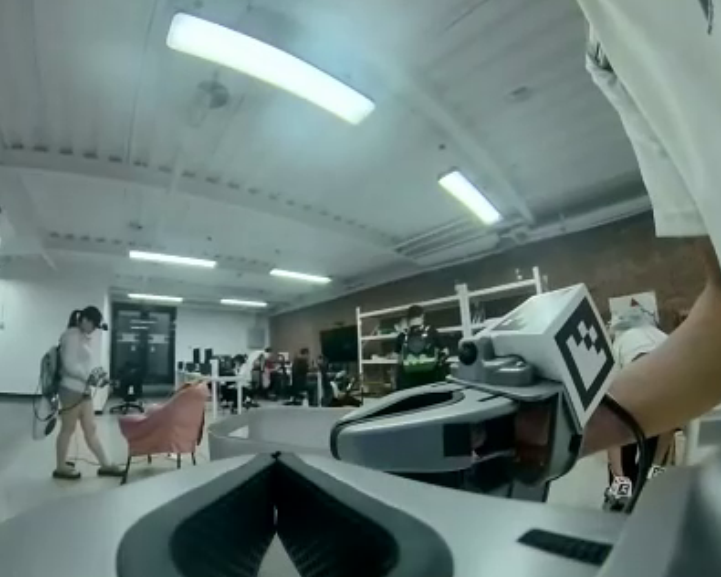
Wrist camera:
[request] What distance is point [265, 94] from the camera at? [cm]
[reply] 173.9 centimeters from the camera.
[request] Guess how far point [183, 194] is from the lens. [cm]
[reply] 228.7 centimeters, roughly.
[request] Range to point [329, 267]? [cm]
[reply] It's 510.8 centimeters away.
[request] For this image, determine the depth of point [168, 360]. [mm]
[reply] I'd say 4257 millimeters.
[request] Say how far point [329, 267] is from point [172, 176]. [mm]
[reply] It's about 3335 millimeters.
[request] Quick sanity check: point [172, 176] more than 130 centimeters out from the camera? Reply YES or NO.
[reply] YES
